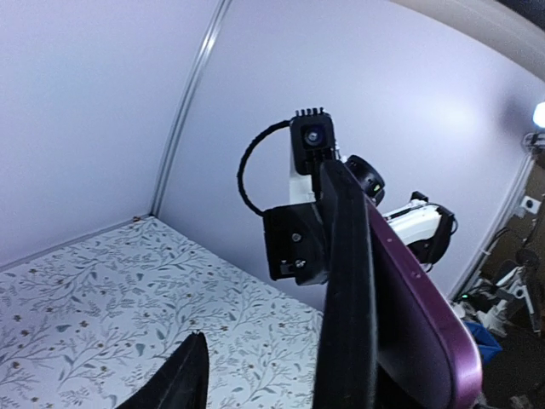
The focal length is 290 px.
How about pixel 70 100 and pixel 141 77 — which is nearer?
pixel 70 100

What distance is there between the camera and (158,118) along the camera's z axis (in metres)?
0.823

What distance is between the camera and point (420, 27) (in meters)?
0.640

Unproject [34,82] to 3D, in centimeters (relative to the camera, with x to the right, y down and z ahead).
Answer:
(-45.6, -22.9, 40.2)

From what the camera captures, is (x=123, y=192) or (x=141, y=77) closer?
(x=141, y=77)

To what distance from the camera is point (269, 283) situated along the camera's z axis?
0.901 metres

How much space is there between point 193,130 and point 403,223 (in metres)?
0.724

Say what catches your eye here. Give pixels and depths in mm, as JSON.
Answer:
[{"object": "dark purple case", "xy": [417, 316], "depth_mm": 64}, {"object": "screen", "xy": [349, 281], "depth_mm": 75}]

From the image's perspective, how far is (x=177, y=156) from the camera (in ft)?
3.122

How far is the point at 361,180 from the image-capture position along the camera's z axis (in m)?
0.309

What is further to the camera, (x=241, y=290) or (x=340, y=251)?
(x=241, y=290)

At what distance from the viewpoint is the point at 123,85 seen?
2.077 feet

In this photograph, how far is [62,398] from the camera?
303mm

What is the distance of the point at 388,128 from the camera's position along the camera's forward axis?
728mm

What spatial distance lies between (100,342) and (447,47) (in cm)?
108.7

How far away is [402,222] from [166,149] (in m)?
0.782

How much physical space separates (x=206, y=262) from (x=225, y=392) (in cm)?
43.7

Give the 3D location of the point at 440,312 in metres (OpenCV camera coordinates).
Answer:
(0.043, 0.028, 0.061)
